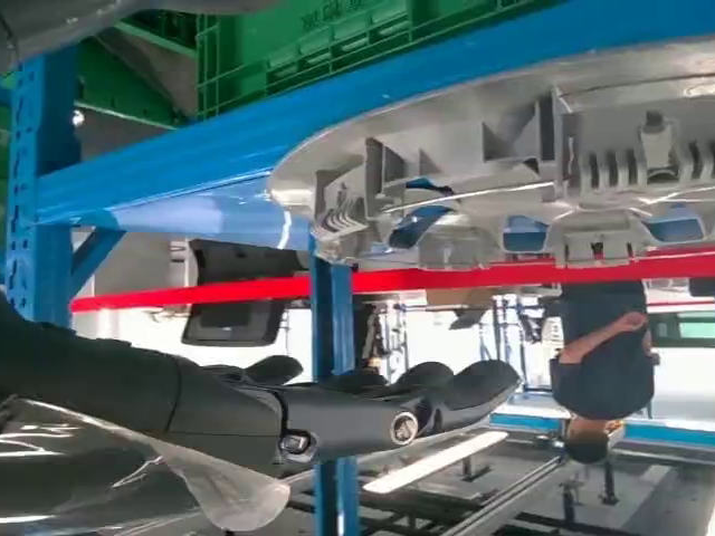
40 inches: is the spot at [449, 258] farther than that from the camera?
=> no
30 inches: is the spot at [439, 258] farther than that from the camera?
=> no
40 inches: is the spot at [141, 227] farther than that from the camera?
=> no
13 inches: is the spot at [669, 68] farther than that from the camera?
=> no
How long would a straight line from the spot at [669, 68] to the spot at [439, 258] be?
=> approx. 0.301 metres
